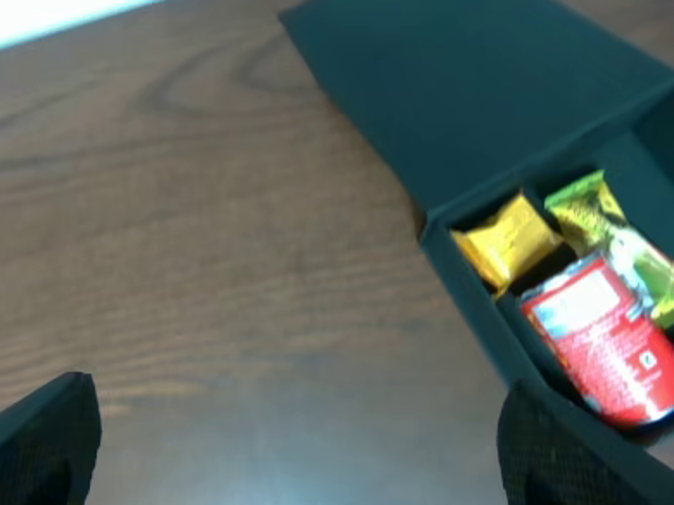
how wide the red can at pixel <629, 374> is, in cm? 6.1 centimetres
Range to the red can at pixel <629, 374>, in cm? 34.7 centimetres
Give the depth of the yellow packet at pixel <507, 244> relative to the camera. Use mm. 413 millimetres
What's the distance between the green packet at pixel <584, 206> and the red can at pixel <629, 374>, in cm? 12.2 centimetres
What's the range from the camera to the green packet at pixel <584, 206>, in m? 0.410 metres
